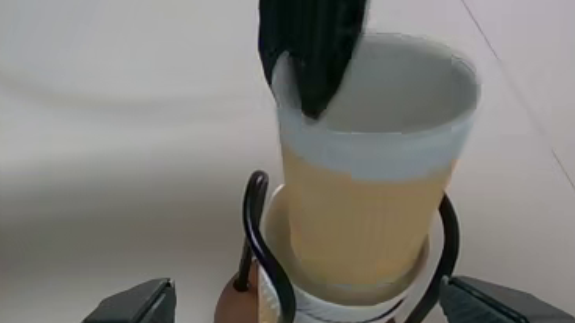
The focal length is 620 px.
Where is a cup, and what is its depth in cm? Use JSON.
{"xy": [367, 167], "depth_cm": 18.4}
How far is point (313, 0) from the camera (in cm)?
17.9
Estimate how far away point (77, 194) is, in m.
0.392
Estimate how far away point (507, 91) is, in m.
0.471
